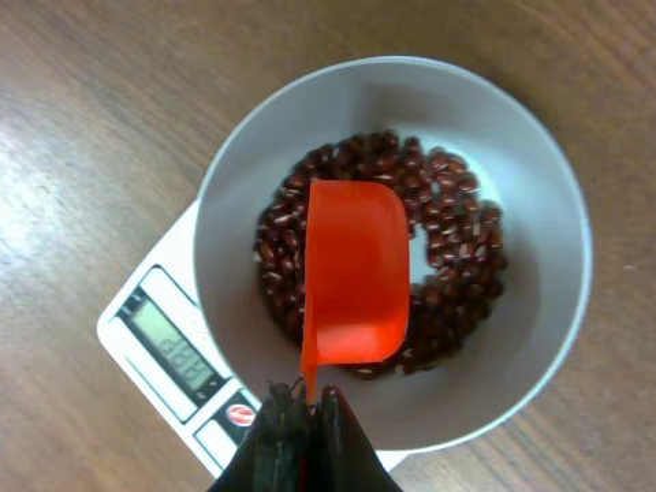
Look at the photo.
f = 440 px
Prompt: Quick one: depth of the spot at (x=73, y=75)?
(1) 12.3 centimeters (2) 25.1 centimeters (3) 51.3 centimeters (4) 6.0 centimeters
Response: 2

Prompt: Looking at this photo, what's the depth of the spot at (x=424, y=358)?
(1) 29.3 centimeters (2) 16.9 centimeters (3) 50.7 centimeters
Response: 2

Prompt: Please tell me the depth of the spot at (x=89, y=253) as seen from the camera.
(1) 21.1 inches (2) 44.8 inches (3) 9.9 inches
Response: 3

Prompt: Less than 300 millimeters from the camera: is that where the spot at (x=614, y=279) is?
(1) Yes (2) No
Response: 1

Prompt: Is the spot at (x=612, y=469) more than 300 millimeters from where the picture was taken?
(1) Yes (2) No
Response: 2

